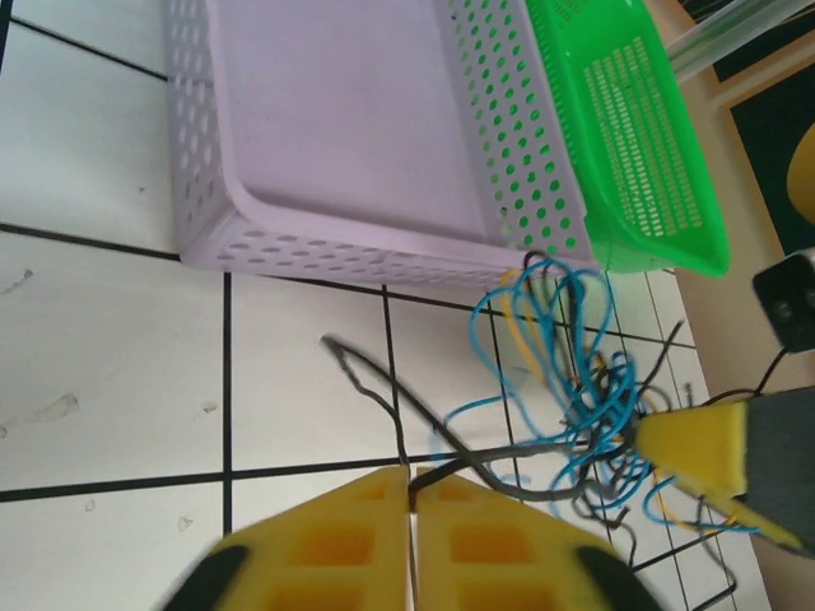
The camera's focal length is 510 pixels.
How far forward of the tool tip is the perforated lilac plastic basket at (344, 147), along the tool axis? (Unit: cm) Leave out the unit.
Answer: 27.1
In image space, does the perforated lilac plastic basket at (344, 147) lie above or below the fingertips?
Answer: above
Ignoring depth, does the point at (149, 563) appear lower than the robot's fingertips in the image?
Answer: yes
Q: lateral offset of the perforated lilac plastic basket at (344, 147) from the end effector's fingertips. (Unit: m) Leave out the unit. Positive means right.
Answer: -0.043
